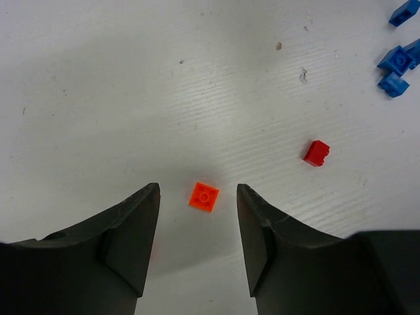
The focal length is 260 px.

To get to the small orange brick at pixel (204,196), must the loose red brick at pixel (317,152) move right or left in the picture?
Left
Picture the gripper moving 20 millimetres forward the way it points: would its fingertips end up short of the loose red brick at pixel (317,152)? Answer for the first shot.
Yep
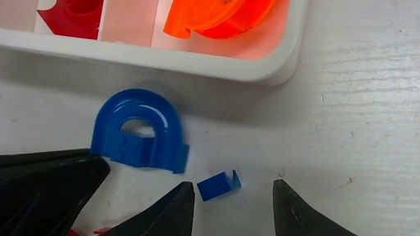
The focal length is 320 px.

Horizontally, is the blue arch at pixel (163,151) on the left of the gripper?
Yep
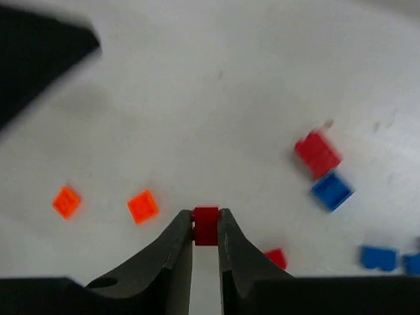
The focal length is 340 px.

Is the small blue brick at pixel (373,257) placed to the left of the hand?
Nope
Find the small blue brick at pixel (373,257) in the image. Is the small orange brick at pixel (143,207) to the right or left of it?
Left
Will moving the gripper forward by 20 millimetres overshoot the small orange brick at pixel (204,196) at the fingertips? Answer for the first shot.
Yep
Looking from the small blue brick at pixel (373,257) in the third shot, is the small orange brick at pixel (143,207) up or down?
Up
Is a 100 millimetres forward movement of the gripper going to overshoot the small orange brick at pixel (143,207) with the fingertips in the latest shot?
Yep
